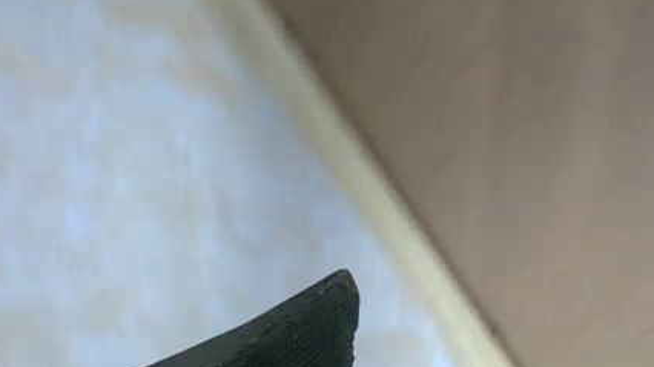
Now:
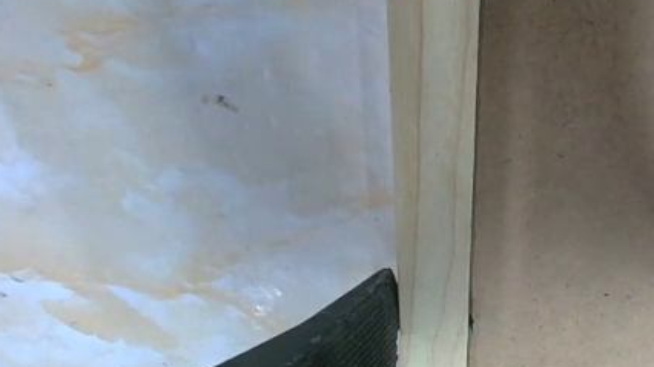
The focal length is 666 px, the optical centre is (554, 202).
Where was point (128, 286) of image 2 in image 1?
[217, 50]
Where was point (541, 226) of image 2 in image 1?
[500, 16]
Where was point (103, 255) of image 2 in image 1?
[206, 22]
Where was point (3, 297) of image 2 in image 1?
[129, 53]
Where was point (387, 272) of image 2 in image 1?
on the gripper
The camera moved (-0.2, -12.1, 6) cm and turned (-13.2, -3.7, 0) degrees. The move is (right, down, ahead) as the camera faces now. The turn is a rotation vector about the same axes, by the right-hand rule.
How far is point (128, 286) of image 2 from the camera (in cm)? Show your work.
In image 1: (217, 50)
Lens distortion: small
Corrected for the turn = (217, 50) rotated by (13.2, 3.7, 0) degrees = (244, -116)
Shift in y = -116 - 286 = -402 px
Pixels from centre = -116 - 202 = -318 px
Depth = (focal length × move down - pixels from centre × move ahead) / shift = (666 × (-12.1) - (-318) × 6) / (-402) = (-8058.6 - (-1908)) / (-402) = -6150.6 / (-402) = 15.3 cm
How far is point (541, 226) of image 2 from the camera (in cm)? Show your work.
In image 1: (500, 16)
Lens distortion: small
Corrected for the turn = (500, 16) rotated by (13.2, 3.7, 0) degrees = (540, -163)
Shift in y = -163 - 226 = -389 px
Pixels from centre = -163 - 202 = -365 px
Depth = (focal length × move down - pixels from centre × move ahead) / shift = (666 × (-12.1) - (-365) × 6) / (-389) = (-8058.6 - (-2190)) / (-389) = -5868.6 / (-389) = 15.1 cm
